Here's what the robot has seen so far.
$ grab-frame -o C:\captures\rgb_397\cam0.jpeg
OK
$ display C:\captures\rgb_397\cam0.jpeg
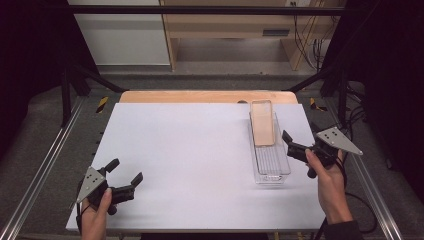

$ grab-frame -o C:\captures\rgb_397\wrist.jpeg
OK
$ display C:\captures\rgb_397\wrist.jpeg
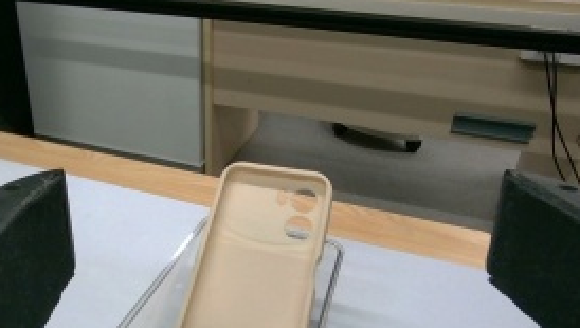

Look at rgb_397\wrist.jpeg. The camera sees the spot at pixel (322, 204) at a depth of 0.32 metres.
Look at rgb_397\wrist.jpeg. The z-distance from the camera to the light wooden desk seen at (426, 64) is 1.36 metres.
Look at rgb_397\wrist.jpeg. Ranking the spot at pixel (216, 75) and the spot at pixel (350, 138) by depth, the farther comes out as the spot at pixel (350, 138).
